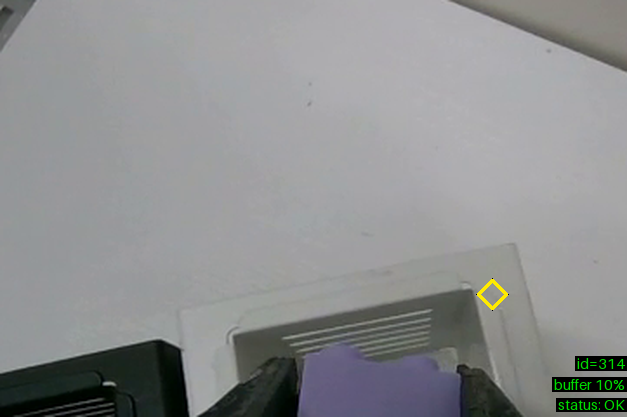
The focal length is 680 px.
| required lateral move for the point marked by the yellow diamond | right |
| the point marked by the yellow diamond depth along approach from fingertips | 54 mm |
